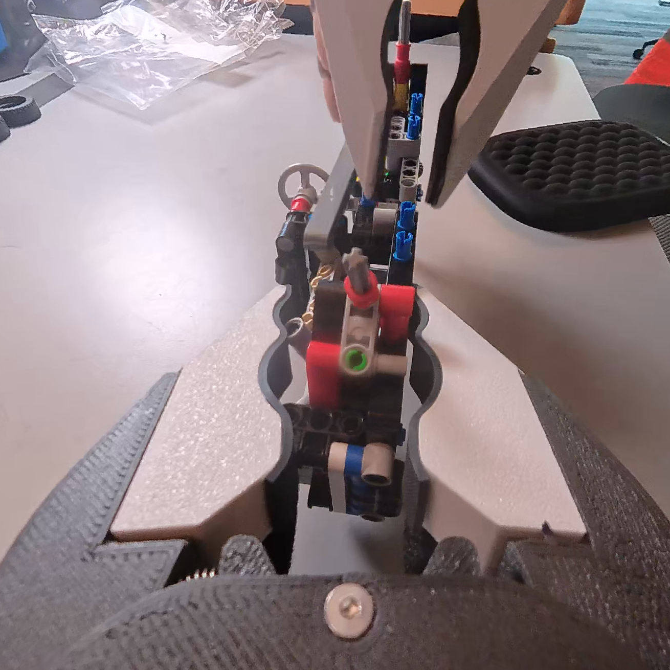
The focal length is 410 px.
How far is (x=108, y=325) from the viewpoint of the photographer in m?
0.24

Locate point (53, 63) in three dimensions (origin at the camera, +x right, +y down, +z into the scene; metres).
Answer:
(-0.323, -0.314, 0.485)

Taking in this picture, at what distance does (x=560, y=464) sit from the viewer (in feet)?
0.24

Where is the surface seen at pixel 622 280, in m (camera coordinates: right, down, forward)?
(0.186, -0.035, 0.257)

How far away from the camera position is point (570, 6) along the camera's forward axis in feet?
1.66

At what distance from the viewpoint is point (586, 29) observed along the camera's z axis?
121.01 inches

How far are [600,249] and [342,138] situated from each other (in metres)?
0.24

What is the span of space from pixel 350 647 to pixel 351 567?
12.2cm

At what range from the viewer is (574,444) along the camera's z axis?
0.247 ft

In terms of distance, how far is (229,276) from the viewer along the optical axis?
0.26 m

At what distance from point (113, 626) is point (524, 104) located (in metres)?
0.53

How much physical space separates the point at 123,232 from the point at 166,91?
22.7 centimetres

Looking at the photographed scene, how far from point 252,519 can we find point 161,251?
0.823 feet

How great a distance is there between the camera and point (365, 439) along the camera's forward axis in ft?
0.34

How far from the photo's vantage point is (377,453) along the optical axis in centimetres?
9.8

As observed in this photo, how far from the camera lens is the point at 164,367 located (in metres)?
0.22

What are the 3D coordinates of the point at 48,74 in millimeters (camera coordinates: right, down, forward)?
(-331, -302, 488)
